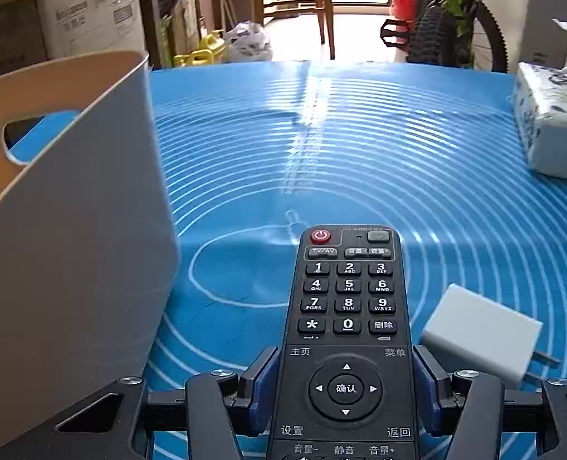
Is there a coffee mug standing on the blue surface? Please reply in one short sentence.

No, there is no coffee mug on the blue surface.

Looking at this photo, what's the depth of the bicycle seen at 449,15?

0.602 meters

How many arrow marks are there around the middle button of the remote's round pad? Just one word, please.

Four

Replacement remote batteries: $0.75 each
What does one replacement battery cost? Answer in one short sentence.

One replacement battery costs $0.75.

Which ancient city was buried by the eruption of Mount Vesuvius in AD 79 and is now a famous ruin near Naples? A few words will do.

The Roman city of Pompeii

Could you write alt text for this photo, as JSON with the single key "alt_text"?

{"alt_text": "A black remote control between gripper fingers over a shiny blue surface, with a pale container on the left and a small white block on the right."}

